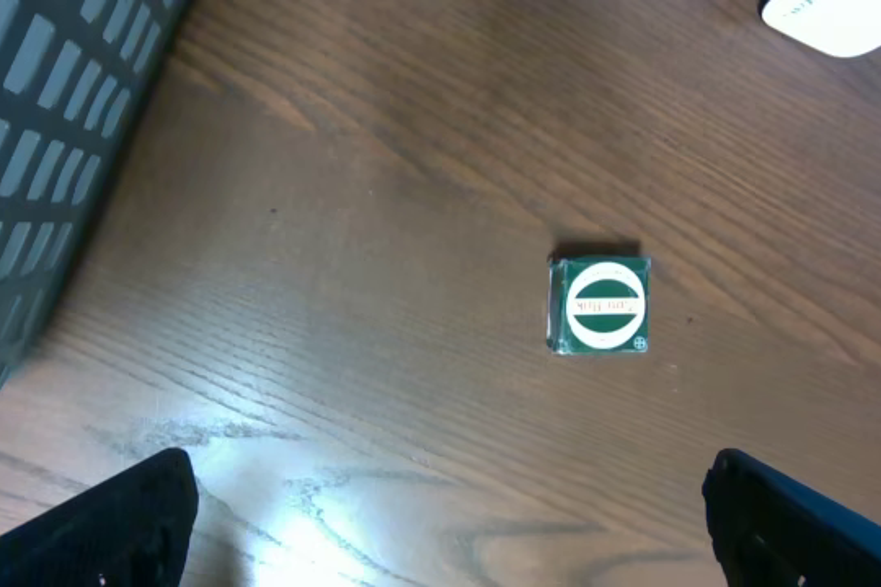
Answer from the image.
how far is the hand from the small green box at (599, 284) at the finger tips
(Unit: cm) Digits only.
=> 27.0
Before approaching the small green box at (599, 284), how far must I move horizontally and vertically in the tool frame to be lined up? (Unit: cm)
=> right by 10.0 / down by 7.3
